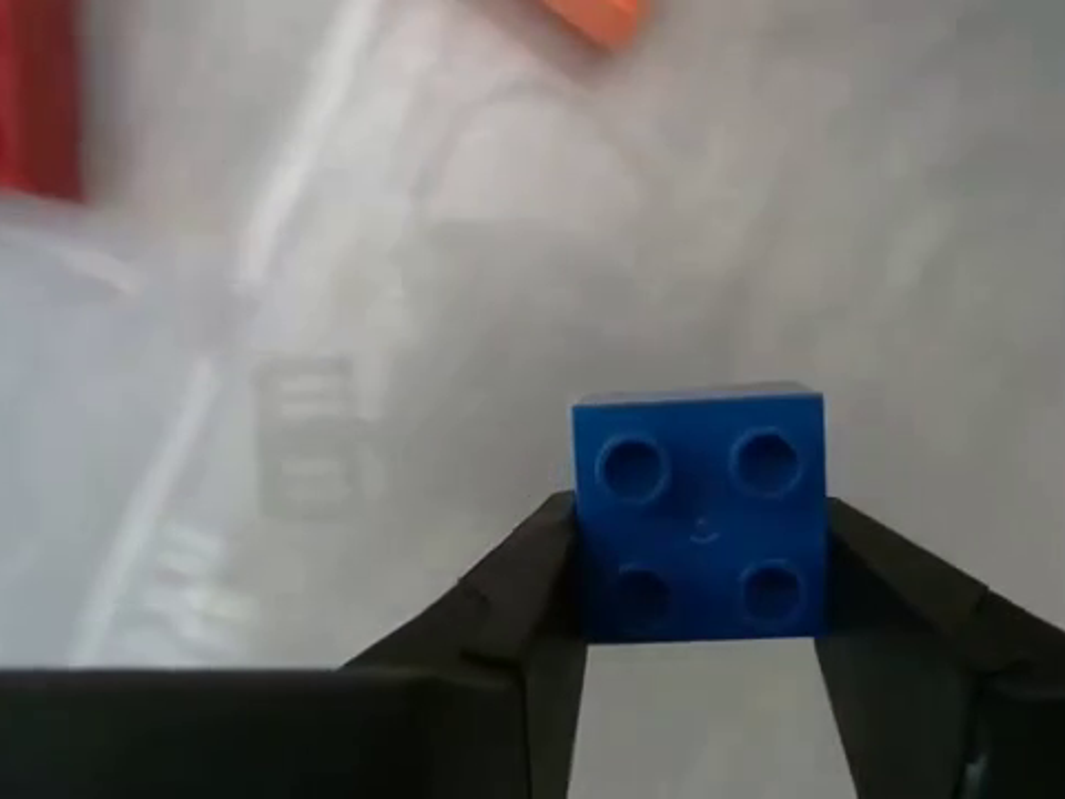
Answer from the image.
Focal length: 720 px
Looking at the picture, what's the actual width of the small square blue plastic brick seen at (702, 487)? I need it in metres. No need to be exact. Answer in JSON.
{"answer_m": 0.03}

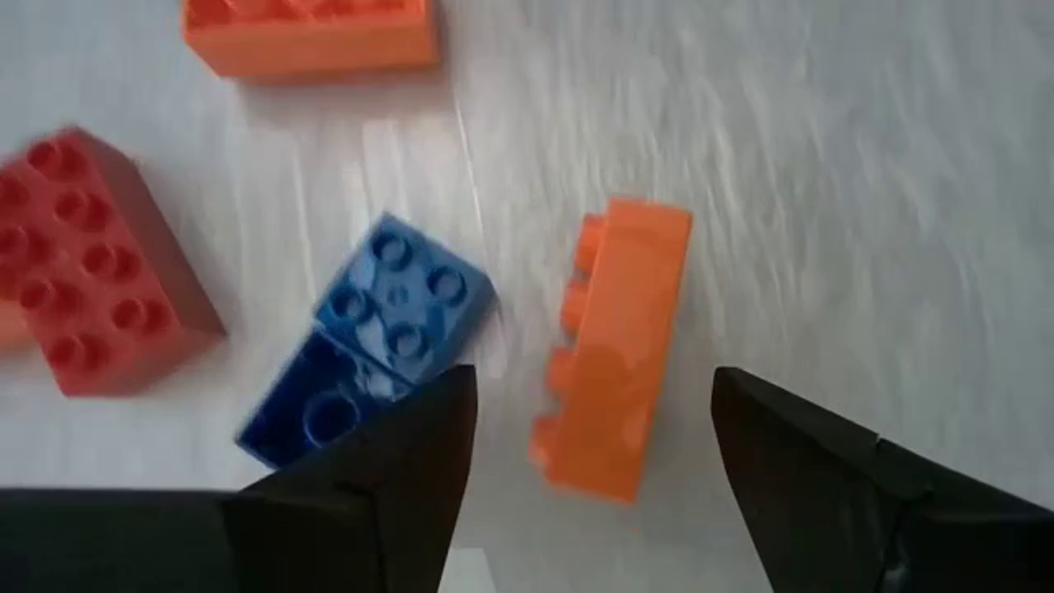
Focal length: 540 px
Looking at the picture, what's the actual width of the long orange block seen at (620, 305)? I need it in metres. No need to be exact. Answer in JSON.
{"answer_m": 0.02}

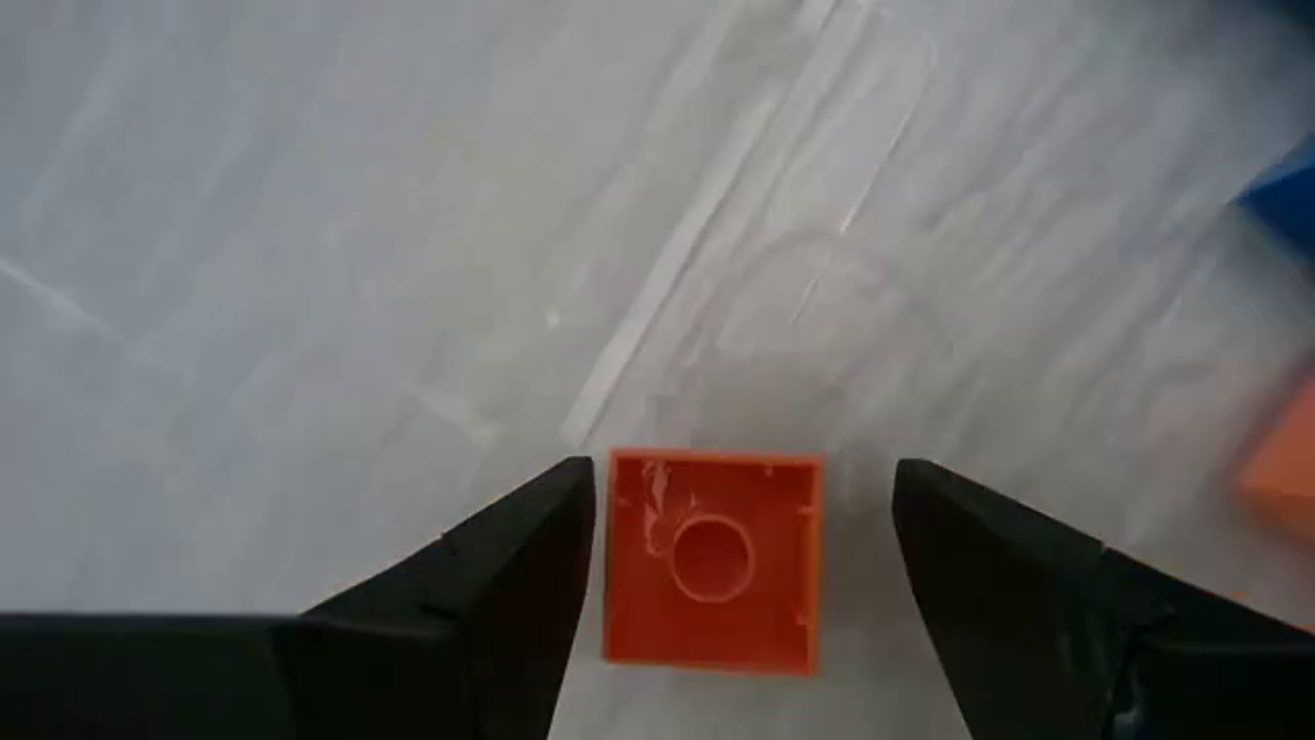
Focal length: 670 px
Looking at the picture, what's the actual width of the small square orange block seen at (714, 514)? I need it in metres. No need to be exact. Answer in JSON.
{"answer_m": 0.03}

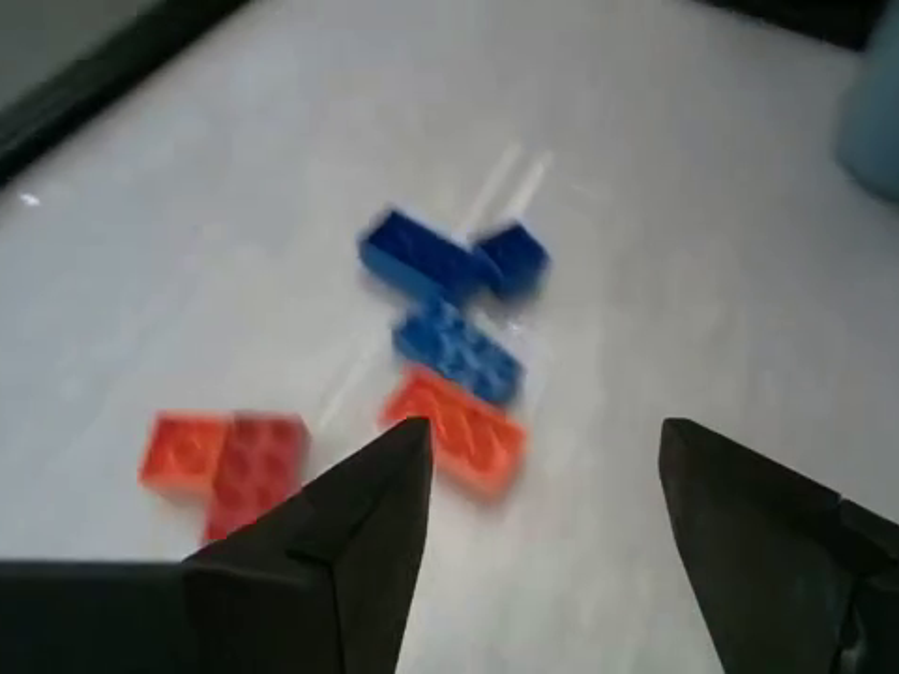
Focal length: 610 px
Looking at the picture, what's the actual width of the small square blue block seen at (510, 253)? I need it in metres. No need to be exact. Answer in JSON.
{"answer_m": 0.04}

